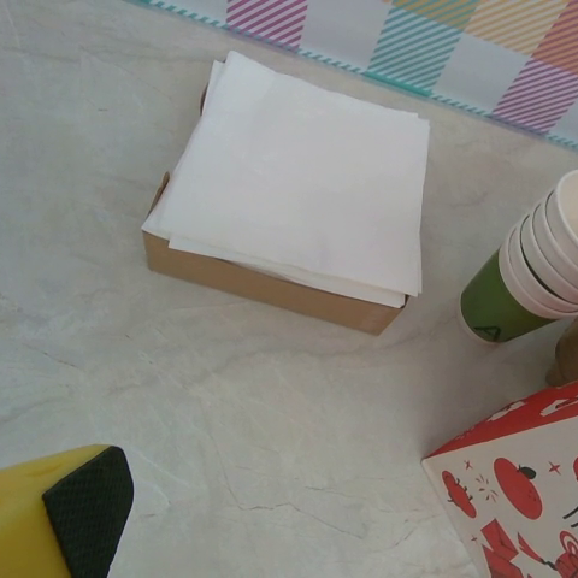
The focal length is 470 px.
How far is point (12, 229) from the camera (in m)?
0.37
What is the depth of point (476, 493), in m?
0.33
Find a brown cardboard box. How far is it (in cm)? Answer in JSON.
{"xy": [216, 273], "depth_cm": 37.0}
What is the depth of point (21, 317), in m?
0.34
